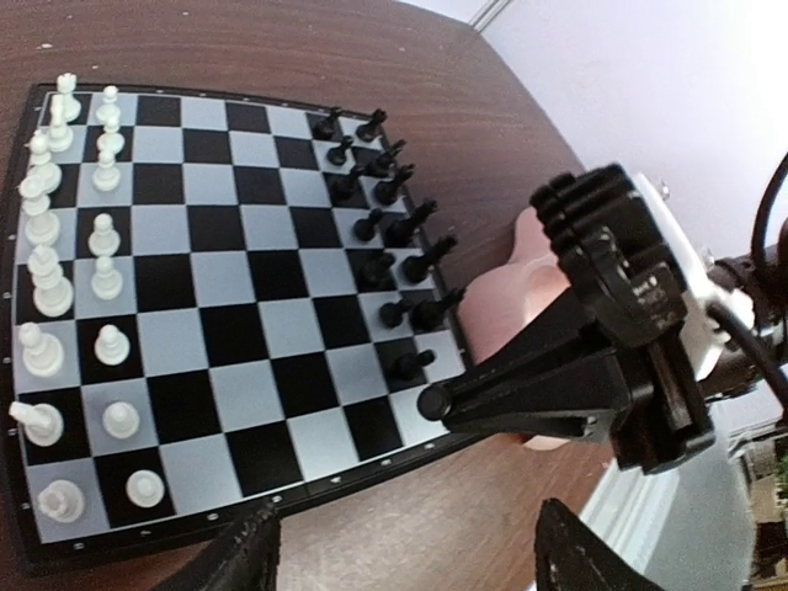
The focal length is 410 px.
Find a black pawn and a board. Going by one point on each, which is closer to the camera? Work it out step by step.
Black pawn: pixel (365, 228), depth ~ 26.4 cm
Board: pixel (261, 387), depth ~ 19.3 cm
Comparison: 19.3 < 26.4
Closer to the camera: board
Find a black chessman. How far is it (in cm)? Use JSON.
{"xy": [414, 265], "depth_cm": 27.3}
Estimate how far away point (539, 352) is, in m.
0.157
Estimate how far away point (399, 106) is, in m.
0.401
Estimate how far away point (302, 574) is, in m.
0.175
